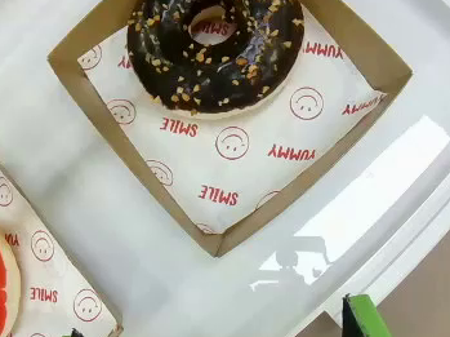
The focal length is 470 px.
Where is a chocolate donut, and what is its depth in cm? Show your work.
Position in the image: (188, 76)
Edges: (129, 50), (300, 12)
Size in the image = √((300 - 129)² + (50 - 12)²) = 175 px
Physical size ≈ 8.8 cm
Depth = focal length · physical size / size in the image = 470 · 8.8 / 175 = 23.6 cm
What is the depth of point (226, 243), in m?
0.214
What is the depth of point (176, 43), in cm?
22.6
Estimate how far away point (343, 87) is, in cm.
21.7
